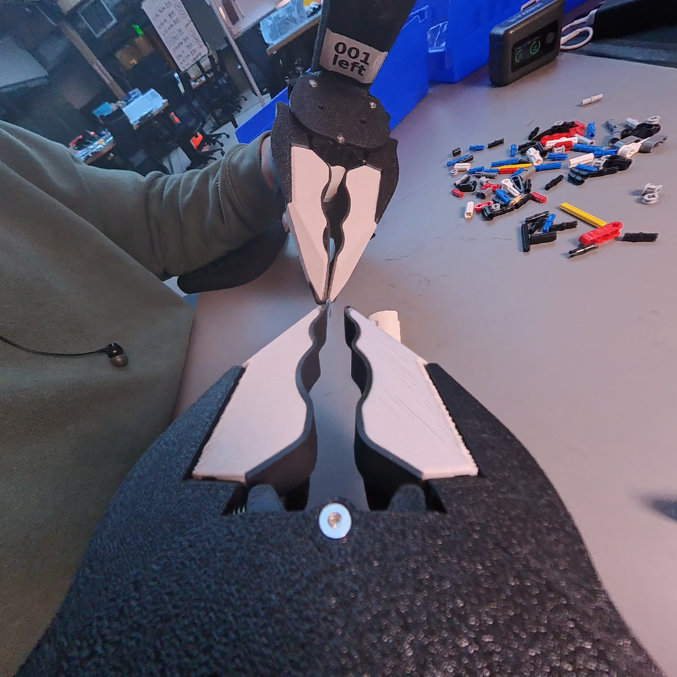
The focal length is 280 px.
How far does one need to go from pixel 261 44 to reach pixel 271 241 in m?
2.961

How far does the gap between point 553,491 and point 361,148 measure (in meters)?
0.216

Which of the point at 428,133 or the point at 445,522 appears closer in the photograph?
the point at 445,522

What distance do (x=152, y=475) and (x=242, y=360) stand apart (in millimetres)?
229

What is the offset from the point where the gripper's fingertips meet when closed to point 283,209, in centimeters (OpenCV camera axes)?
(-3.9, -7.7, 4.8)

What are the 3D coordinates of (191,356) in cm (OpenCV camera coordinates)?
(-16.7, 2.1, 32.4)

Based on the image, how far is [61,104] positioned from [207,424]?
7.706m

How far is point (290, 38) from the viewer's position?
83.58 inches

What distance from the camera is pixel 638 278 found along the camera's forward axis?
17.5 centimetres

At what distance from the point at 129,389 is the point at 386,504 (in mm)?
231

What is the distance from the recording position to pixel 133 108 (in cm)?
339.8

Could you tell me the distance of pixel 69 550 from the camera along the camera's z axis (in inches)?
7.01

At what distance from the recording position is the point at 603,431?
0.459ft

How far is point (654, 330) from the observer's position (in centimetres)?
15.6

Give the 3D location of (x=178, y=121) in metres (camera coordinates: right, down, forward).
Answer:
(-2.095, -2.838, 3.721)

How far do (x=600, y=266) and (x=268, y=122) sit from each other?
0.546 meters

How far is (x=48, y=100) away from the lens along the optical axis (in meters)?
4.662

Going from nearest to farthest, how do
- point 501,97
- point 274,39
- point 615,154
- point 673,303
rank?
point 673,303 < point 615,154 < point 501,97 < point 274,39

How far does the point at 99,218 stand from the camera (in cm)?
31.2

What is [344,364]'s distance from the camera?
0.230m

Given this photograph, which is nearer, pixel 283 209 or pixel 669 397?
pixel 669 397

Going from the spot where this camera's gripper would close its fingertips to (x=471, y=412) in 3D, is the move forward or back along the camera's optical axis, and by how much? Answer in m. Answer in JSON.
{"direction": "back", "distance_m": 0.074}

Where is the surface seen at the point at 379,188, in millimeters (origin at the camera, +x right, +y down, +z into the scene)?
(29, -105, 198)

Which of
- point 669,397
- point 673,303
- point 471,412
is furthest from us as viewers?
point 673,303

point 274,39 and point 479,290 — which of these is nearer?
point 479,290

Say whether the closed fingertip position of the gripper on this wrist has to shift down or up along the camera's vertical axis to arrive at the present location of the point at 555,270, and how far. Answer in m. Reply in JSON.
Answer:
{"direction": "up", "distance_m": 0.034}

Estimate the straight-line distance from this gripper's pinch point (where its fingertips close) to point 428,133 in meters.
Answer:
0.402
